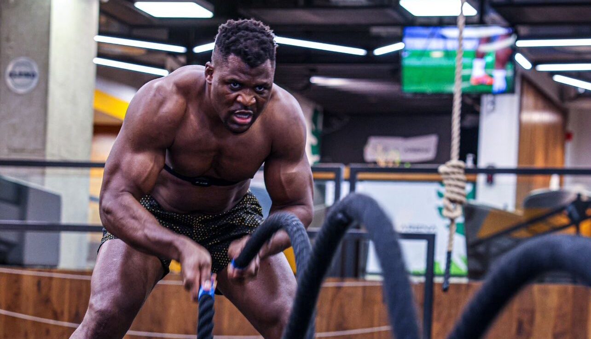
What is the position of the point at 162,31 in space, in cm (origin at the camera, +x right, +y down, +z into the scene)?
(-188, -196, 1097)

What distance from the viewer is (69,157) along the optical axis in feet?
22.0

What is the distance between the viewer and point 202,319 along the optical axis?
1.60 meters

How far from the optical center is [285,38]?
994 cm

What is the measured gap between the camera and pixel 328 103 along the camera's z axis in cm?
1606

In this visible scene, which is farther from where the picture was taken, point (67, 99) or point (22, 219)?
point (67, 99)

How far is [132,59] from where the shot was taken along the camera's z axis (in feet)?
37.9

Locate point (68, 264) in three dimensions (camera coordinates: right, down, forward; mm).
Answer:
(-1583, 664, 5398)

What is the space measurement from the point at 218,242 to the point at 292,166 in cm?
42

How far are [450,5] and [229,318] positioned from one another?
15.3 feet

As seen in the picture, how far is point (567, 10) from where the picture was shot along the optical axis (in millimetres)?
8203

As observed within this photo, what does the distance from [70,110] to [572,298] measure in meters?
4.32

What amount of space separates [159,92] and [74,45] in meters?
4.71

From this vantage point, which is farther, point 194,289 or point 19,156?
point 19,156

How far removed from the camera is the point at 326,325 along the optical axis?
5.01 metres

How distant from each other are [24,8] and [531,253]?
650 cm

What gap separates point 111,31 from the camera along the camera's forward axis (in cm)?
1028

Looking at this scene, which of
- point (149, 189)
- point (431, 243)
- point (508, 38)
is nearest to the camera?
point (149, 189)

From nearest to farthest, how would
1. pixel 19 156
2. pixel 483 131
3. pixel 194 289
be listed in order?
1. pixel 194 289
2. pixel 19 156
3. pixel 483 131

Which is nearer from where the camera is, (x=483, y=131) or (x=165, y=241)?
(x=165, y=241)

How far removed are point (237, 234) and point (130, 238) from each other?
50 cm

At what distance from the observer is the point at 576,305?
502 centimetres

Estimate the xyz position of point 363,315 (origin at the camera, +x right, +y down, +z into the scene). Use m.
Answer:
(0.45, 0.95, 5.04)
